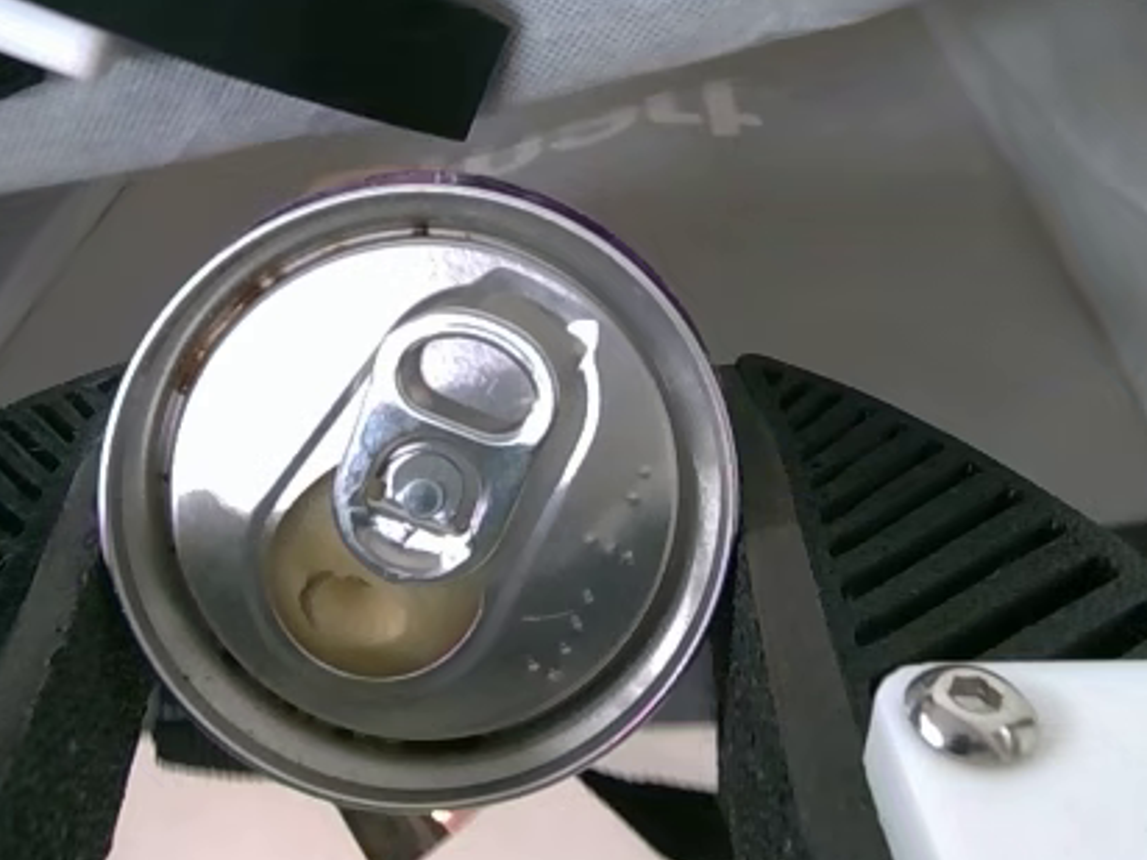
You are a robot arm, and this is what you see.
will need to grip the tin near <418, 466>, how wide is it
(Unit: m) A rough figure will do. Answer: 0.05 m
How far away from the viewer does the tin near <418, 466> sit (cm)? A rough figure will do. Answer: 9 cm
